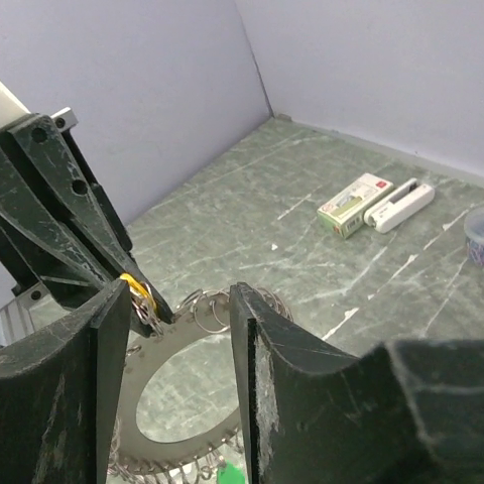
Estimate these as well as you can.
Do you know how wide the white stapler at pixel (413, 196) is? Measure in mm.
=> 44 millimetres
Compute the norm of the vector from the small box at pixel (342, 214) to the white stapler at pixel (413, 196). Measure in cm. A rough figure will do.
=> 11 centimetres
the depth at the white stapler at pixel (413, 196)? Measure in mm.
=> 591 millimetres
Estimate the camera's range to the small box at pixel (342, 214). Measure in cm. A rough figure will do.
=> 61 centimetres
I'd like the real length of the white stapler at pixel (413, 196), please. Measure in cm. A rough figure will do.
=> 10 centimetres
